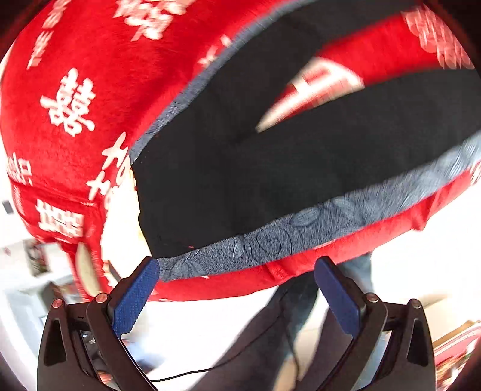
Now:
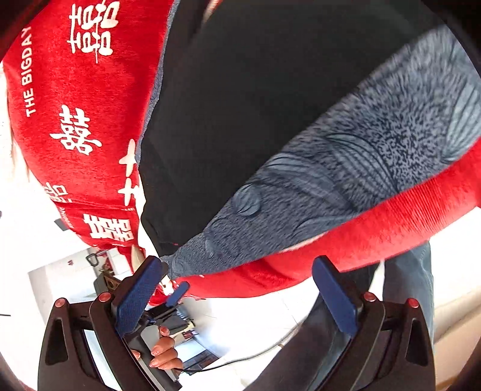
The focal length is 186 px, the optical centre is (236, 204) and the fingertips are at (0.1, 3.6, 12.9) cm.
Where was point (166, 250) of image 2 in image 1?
[166, 252]
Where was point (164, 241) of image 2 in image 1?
[169, 243]
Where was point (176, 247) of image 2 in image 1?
[189, 249]
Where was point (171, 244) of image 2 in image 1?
[182, 247]
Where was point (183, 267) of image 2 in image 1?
[190, 268]
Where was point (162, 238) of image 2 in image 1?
[167, 240]
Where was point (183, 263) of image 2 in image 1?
[193, 264]
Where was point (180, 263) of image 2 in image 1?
[189, 264]
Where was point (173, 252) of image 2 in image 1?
[179, 254]
